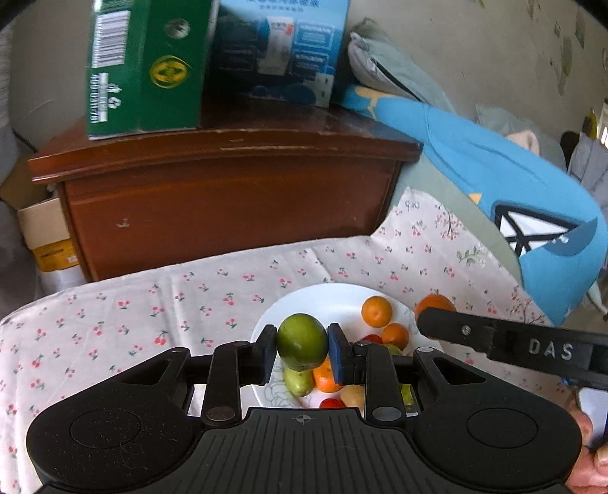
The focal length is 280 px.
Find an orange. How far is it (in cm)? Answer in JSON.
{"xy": [376, 311], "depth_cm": 29.2}
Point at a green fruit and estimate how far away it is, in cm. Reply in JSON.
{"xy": [300, 336], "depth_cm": 14.3}
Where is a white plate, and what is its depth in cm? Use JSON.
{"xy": [330, 302], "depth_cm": 31.9}
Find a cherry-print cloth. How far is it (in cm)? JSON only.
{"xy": [66, 342], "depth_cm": 21.3}
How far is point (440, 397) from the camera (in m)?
0.061
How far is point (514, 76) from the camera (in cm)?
81.5
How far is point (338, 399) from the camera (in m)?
0.230
